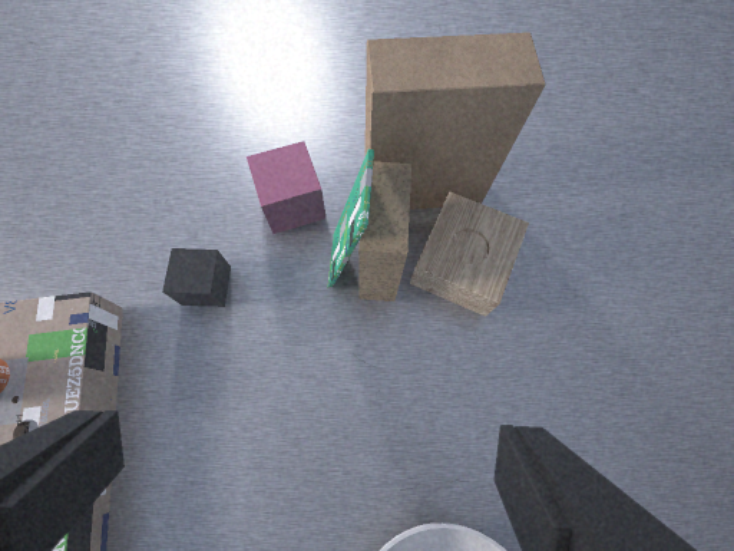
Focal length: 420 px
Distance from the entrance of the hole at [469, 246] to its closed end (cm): 0.5
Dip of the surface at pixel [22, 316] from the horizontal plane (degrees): 0
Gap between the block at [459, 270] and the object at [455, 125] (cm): 0.7
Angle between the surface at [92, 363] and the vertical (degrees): 0
